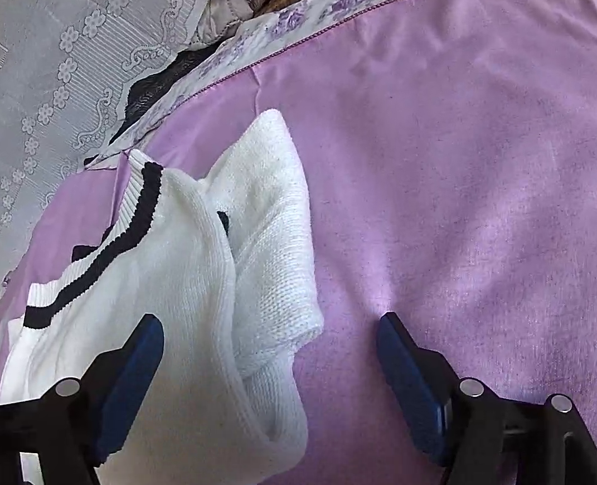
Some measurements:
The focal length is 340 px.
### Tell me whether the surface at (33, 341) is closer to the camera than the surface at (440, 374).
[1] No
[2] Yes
1

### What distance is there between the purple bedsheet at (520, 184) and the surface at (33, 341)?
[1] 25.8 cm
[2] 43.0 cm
2

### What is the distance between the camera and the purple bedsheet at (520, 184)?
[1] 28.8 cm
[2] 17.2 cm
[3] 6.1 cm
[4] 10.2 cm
4

